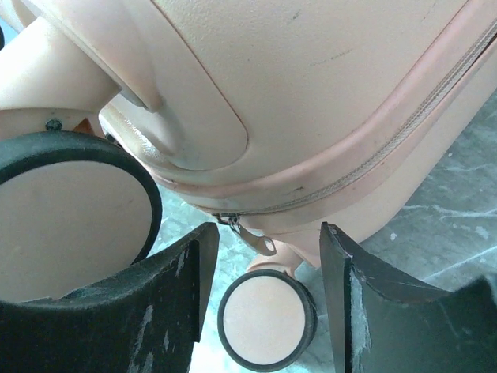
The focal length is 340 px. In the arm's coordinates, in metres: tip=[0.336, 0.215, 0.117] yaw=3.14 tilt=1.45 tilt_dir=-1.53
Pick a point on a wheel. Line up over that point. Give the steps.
Wheel: pixel (267, 318)
Where the gripper would land: (331, 295)
Error right in the picture ≈ -0.025 m
Error up in the picture ≈ -0.023 m
Picture right, in the arm's axes = (cos(yaw), sin(yaw)) = (cos(3.14), sin(3.14)) = (-1.000, 0.002)
Picture up, in the arm's axes = (-sin(yaw), cos(yaw)) = (-0.002, -1.000)
Move = error right * picture right + error up * picture up = -0.025 * (-1.000, 0.002) + (-0.023) * (-0.002, -1.000) = (0.025, 0.023) m
New position = tip + move = (0.336, 0.215) + (0.025, 0.023) = (0.361, 0.238) m
Length of the move = sqrt(0.025^2 + 0.023^2) = 0.034 m
Lined up to begin with (within 0.02 m)? 0.034 >= 0.02, so no
